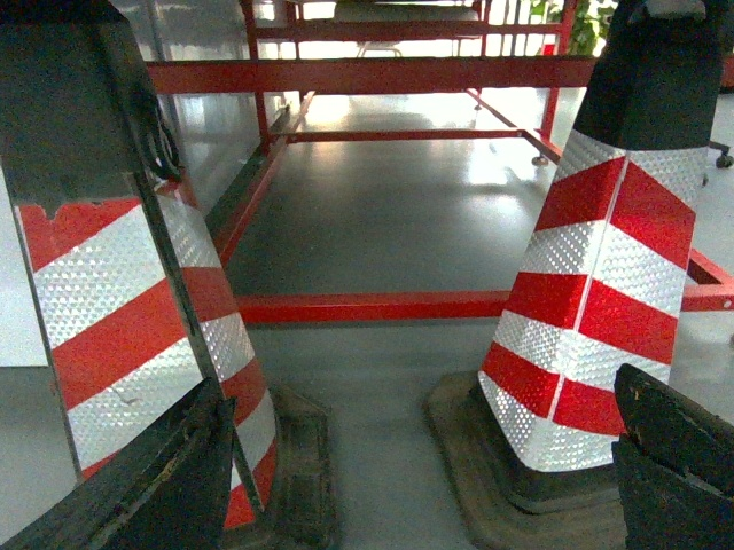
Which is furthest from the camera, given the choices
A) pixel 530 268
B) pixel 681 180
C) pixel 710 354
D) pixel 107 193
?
pixel 710 354

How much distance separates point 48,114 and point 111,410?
10.32 inches

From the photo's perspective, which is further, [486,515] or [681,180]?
[486,515]

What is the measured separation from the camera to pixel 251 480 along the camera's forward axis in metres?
0.516

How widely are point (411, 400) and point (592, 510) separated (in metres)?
0.333

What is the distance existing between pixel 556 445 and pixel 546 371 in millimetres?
100

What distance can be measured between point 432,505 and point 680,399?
2.119 feet

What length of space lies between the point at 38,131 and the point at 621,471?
0.406m

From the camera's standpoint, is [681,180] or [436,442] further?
[436,442]

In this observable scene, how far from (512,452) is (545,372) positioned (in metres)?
0.146

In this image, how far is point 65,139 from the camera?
33.6cm

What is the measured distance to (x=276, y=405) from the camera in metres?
0.747

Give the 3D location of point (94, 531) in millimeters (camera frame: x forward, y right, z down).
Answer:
(60, -37, 32)

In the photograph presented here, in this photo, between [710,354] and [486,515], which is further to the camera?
[710,354]

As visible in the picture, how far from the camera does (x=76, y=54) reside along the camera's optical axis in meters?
0.312

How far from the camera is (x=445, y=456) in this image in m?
0.713

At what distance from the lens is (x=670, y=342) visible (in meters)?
0.540

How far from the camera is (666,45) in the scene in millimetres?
416

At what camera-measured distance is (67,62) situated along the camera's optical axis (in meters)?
0.313

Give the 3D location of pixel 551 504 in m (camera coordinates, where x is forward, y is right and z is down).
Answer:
(0.615, 0.230, 0.293)

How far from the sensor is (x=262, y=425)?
0.567 m

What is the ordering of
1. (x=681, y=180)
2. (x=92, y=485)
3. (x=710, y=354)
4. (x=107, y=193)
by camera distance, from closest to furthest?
(x=92, y=485), (x=107, y=193), (x=681, y=180), (x=710, y=354)

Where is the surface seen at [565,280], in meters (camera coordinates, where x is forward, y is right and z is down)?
(0.520, 0.210, -0.007)
